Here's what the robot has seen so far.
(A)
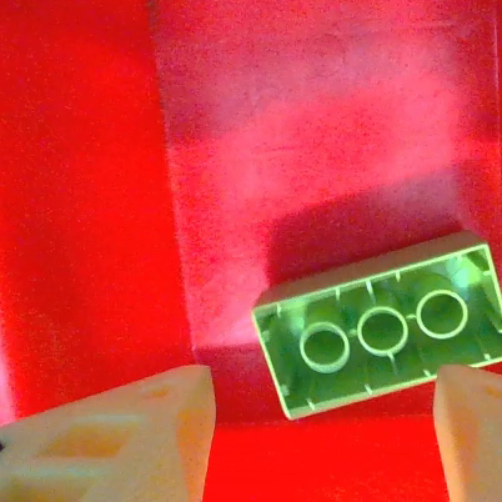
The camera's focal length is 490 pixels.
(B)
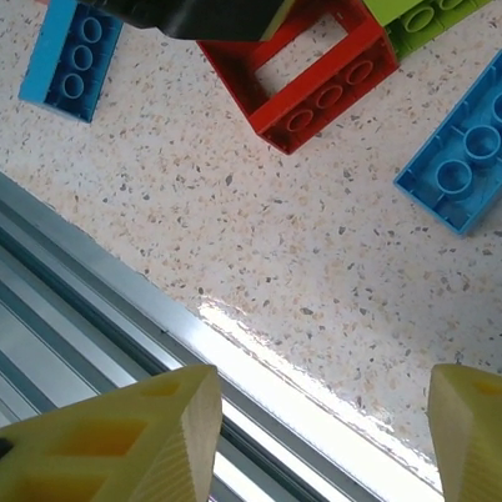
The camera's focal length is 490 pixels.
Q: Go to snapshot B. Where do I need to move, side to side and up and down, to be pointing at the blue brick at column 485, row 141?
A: 61mm right, 14mm up.
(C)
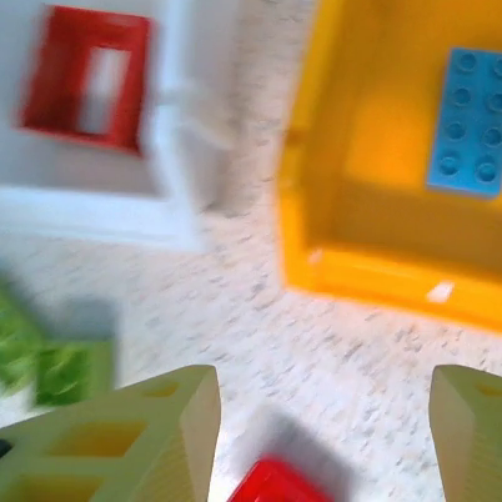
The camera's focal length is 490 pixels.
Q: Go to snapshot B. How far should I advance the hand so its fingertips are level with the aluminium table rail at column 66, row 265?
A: Around 155mm.
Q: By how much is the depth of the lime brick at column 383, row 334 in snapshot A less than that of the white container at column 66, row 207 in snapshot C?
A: 87mm.
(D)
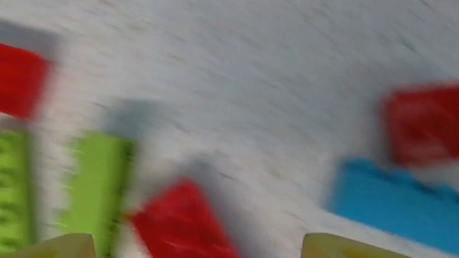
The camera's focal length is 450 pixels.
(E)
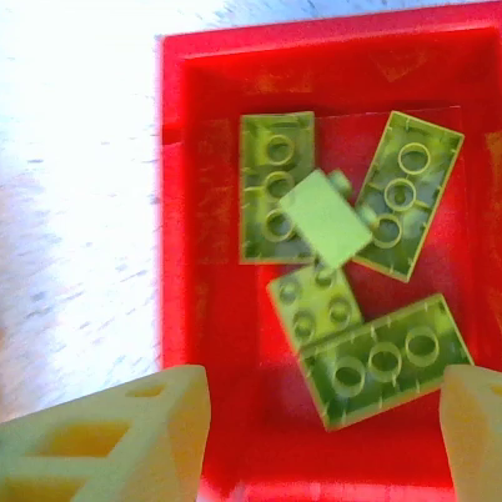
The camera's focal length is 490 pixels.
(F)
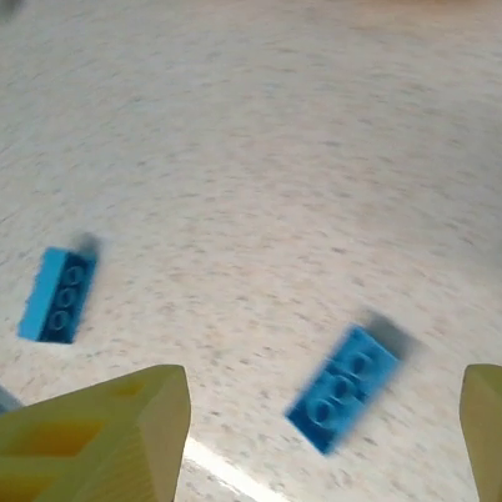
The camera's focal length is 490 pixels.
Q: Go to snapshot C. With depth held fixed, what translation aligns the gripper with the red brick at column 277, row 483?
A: 19mm left, 128mm down.
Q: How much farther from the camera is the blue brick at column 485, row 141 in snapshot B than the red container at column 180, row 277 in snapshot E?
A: 26mm.
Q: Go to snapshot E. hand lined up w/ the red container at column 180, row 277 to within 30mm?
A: No.
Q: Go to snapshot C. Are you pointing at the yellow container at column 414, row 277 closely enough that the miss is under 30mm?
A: No.
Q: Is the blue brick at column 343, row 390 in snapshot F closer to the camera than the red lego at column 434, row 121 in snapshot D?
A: No.
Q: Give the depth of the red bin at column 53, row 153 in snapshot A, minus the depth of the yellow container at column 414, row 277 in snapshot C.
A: -97mm.
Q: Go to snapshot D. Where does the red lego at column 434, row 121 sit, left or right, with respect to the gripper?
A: Right.
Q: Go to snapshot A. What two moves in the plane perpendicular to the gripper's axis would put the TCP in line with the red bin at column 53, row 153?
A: 51mm left, 41mm up.
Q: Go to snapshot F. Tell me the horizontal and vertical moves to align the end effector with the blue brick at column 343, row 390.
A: 13mm right, 133mm down.
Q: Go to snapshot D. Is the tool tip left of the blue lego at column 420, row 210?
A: Yes.
